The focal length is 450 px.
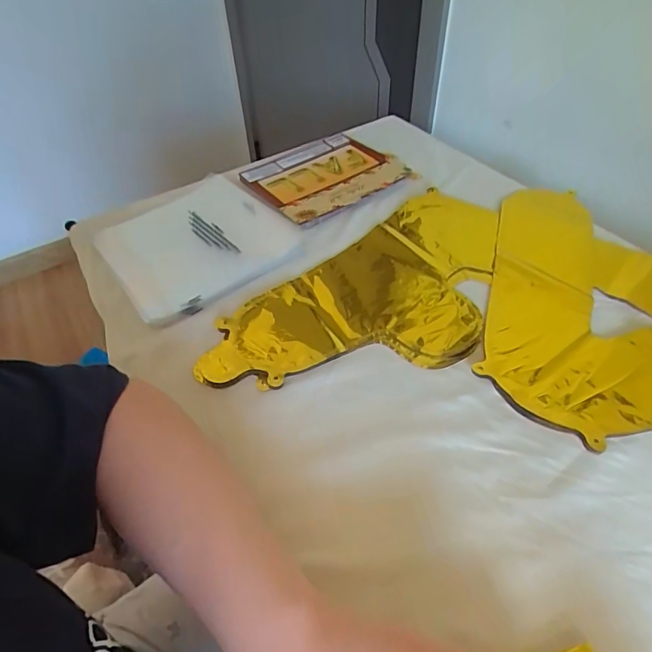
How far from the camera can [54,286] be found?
1673 millimetres

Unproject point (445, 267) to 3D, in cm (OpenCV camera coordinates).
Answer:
(14.3, -7.0, 54.7)

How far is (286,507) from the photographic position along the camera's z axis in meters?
0.350

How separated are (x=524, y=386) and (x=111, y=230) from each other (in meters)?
0.513

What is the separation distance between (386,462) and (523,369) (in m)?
0.162

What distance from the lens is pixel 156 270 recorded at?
0.505 m

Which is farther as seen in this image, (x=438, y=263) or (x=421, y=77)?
(x=421, y=77)

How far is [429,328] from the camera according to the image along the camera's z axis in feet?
1.555

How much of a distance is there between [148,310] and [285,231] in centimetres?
19.9

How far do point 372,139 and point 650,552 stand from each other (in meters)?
0.735

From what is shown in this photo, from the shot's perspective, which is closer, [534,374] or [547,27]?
[534,374]

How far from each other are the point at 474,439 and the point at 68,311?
5.743 feet

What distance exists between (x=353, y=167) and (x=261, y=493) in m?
0.515

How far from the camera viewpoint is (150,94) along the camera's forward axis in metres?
0.759

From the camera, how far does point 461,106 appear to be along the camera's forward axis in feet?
3.441

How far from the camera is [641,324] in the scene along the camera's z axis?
465mm

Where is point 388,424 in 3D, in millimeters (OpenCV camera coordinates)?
(55, 87, 402)

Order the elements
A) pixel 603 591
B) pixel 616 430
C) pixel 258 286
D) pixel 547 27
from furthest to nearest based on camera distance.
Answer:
pixel 547 27 > pixel 258 286 > pixel 616 430 > pixel 603 591

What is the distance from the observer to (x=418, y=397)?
42.2cm

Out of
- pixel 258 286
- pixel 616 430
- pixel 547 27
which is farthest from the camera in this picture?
pixel 547 27

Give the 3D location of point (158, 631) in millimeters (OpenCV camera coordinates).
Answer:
(-181, 329, 490)

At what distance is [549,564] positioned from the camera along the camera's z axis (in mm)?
322
